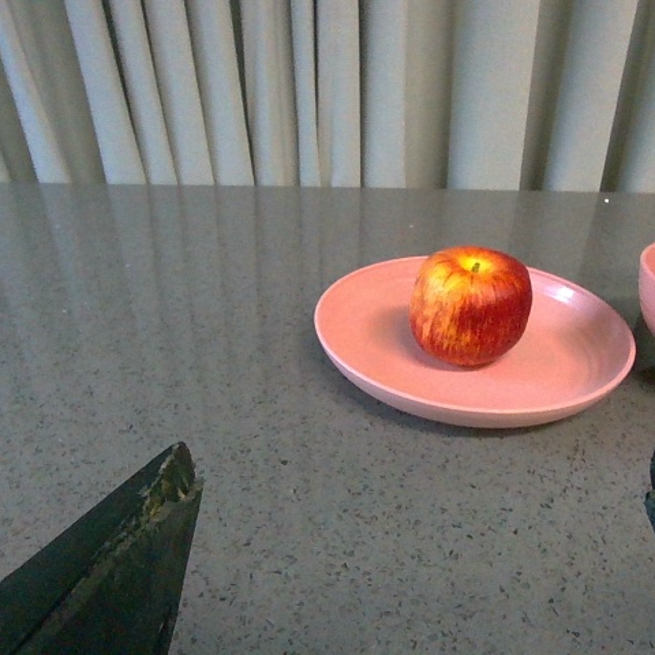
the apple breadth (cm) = 7
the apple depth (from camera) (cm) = 29
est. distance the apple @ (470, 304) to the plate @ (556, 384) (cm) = 8
